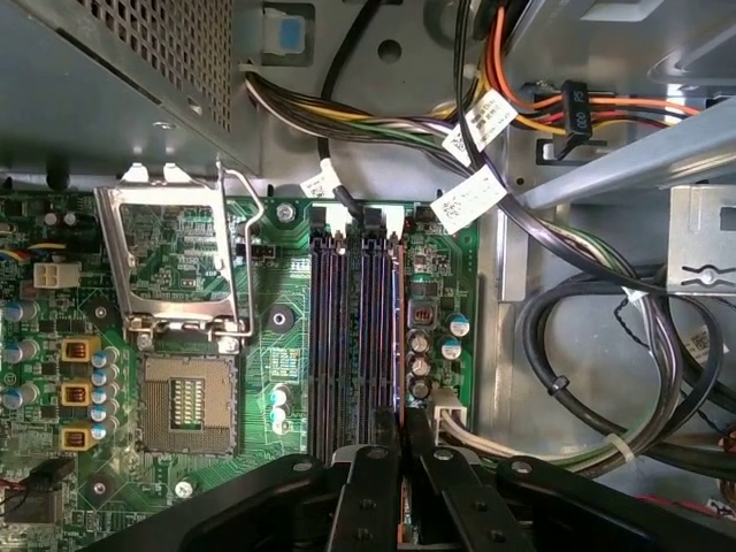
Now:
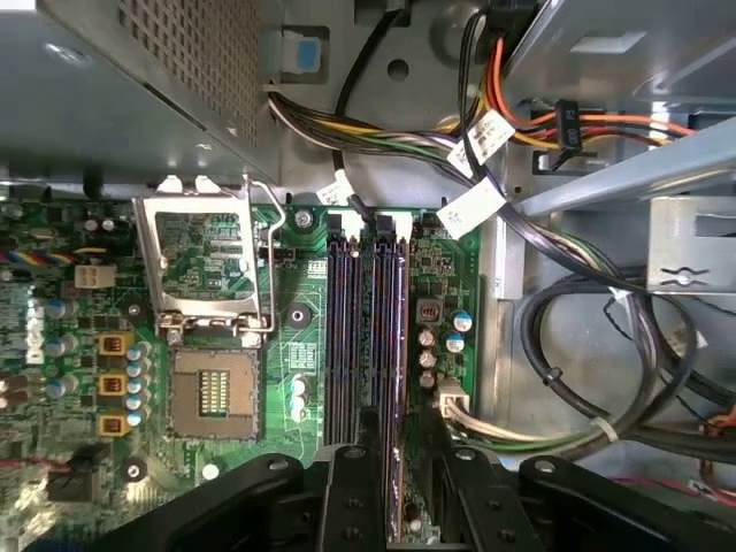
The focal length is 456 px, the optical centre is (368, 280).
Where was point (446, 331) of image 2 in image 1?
[442, 336]
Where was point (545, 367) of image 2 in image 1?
[550, 375]
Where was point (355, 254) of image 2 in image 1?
[342, 251]
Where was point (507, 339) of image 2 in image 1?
[508, 345]
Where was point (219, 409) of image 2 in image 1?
[193, 421]
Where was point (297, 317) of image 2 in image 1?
[278, 321]
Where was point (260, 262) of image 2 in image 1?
[238, 260]
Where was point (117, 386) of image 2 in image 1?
[81, 396]
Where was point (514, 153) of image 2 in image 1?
[516, 140]
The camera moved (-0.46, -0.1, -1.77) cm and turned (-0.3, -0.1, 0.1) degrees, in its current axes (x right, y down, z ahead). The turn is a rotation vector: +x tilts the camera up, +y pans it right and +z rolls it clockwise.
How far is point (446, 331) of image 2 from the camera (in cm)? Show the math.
Same point in image 1: (442, 336)
Lens distortion: small
Corrected for the turn = (442, 336) rotated by (0.3, 0.1, -0.1) degrees = (443, 333)
Shift in x = 443 - 446 = -3 px, too small to triangulate
Depth ~ 20.1 cm
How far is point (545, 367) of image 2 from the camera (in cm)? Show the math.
Same point in image 1: (550, 375)
Lens distortion: small
Corrected for the turn = (550, 375) rotated by (0.3, 0.1, -0.1) degrees = (551, 372)
Shift in x = 551 - 545 = 6 px, too small to triangulate
Depth ~ 20.1 cm
